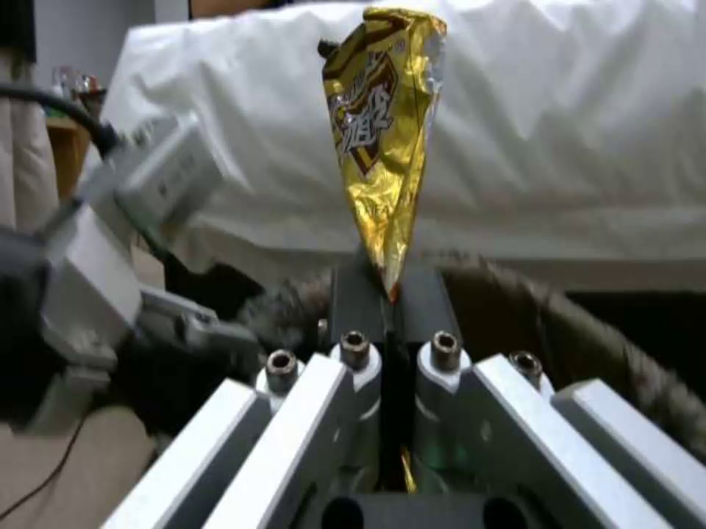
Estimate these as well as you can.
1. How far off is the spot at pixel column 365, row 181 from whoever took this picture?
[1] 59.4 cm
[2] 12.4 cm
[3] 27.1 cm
2
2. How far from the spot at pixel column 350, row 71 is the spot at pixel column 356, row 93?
0.7 cm
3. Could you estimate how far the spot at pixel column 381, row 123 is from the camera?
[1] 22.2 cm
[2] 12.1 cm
2
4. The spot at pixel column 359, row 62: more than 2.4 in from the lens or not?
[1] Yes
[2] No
1
